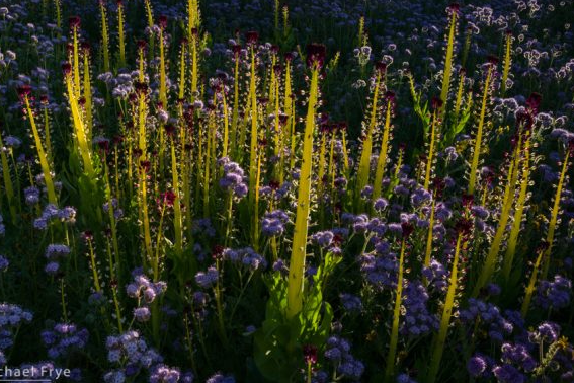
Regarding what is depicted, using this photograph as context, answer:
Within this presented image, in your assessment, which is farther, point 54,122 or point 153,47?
point 153,47

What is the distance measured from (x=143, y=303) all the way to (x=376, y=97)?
93.8 inches

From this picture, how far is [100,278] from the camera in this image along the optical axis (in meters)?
3.92

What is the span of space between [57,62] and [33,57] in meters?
0.52

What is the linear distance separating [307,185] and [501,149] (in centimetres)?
515

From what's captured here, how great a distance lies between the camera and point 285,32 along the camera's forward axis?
9.31 meters

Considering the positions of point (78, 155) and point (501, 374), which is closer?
point (501, 374)

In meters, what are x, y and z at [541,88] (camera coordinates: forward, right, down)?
(8.96, 4.21, -1.70)

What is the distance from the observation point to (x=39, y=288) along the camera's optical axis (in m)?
4.28

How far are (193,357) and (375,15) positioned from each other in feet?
32.9

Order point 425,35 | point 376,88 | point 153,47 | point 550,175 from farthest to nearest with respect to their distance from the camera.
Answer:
point 425,35 → point 153,47 → point 550,175 → point 376,88

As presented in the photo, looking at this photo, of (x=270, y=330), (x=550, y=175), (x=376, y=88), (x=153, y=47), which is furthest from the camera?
(x=153, y=47)

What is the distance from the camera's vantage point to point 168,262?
14.8 ft

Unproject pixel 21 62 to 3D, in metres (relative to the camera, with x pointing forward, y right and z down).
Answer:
(7.84, -3.83, -1.87)

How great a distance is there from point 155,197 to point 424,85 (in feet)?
15.3

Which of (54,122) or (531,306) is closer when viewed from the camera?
(531,306)

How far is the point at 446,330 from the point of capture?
3.34 m

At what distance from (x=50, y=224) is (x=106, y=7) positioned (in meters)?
7.56

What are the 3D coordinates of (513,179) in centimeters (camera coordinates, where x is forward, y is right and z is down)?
(394, 165, -8)

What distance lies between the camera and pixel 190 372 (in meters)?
3.37

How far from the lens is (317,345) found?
3.19 meters

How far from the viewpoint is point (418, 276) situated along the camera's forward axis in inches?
169

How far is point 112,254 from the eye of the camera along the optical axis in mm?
4473
